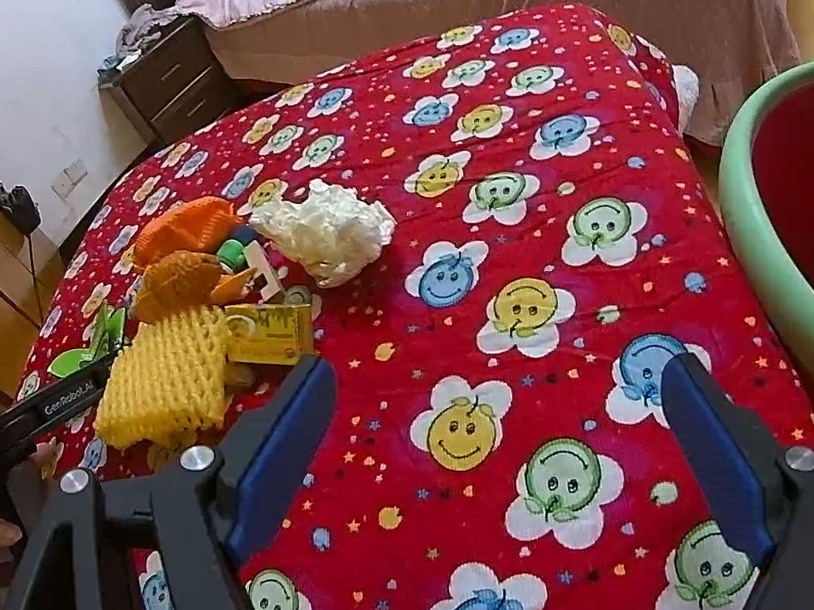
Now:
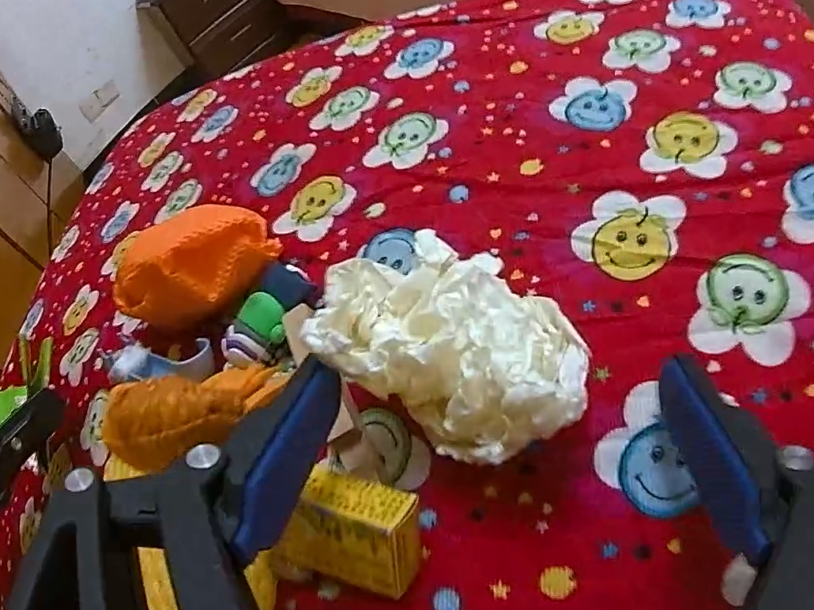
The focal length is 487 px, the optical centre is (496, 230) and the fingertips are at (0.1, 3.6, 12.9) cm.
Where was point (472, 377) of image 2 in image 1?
[328, 230]
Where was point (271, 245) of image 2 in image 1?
[236, 216]
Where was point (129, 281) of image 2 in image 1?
[144, 247]
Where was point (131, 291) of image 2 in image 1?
[146, 254]
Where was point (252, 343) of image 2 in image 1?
[226, 267]
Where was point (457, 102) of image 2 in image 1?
[350, 124]
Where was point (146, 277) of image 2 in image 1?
[156, 241]
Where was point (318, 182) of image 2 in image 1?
[264, 184]
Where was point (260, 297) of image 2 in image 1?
[229, 242]
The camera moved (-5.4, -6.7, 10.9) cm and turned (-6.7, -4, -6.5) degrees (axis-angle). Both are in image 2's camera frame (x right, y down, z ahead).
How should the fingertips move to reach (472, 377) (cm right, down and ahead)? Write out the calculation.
In image 1: (328, 230)
Lens distortion: small
Without the rotation = (328, 230) rotated by (6.7, 4, 6.5) degrees = (368, 157)
Shift in y = 157 - 377 = -220 px
Pixels from centre = 157 - 230 = -73 px
Depth = (focal length × move down - pixels from centre × move ahead) / shift = (487 × (-6.7) - (-73) × 10.9) / (-220) = (-3262.9 - (-795.7)) / (-220) = -2467.2 / (-220) = 11.2 cm
Right of the camera = (x - centre x) × depth / focal length = (472 - 496) × 11.2 / 487 = -0.6 cm
Down from the camera = (y - centre y) × depth / focal length = (377 - 230) × 11.2 / 487 = 3.4 cm
From the fingertips = (right, down, depth) - fingertips = (-0.6, 3.4, 11.2) - (0.1, 3.6, 12.9) = (-0.7, -0.2, -1.7) cm
Between the fingers? yes
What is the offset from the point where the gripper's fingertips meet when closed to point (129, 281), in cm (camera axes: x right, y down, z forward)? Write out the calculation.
In image 1: (144, 247)
Lens distortion: too large to triangulate
Depth by eye ≈ 16.2 cm
Right of the camera ≈ -15.6 cm
Down from the camera ≈ 2.1 cm
From the fingertips = (right, down, depth) - fingertips = (-15.6, 2.1, 16.2) - (0.1, 3.6, 12.9) = (-15.7, -1.5, 3.3) cm
Between the fingers? no
